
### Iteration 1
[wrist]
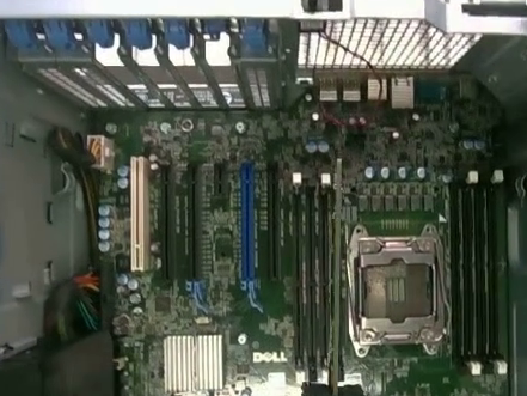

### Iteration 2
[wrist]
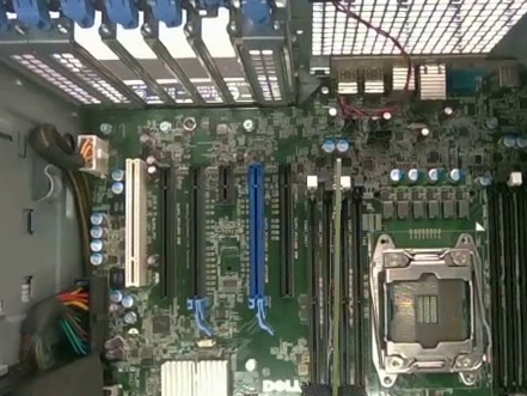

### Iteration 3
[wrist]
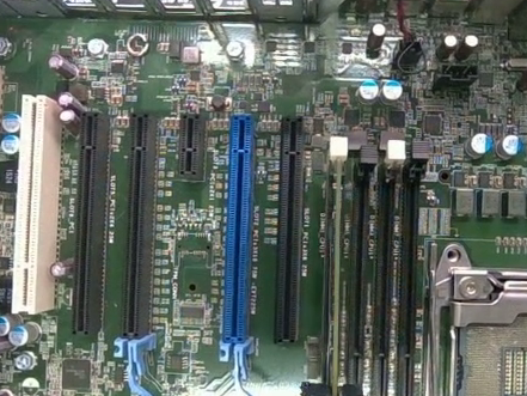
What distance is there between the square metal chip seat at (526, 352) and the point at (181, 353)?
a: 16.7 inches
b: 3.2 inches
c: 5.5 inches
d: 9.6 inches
c
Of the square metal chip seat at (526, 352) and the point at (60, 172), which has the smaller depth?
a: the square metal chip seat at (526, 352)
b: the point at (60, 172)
a
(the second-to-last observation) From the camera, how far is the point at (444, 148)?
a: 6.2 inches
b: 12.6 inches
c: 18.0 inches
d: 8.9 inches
b
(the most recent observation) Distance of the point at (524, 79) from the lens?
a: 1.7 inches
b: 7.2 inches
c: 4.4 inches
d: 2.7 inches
b
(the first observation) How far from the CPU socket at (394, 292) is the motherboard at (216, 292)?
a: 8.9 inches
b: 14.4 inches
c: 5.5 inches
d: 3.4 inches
c
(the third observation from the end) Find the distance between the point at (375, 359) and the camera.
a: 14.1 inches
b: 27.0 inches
a
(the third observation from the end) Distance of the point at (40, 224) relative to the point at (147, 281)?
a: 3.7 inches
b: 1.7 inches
a
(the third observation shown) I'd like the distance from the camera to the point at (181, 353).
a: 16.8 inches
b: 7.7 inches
b
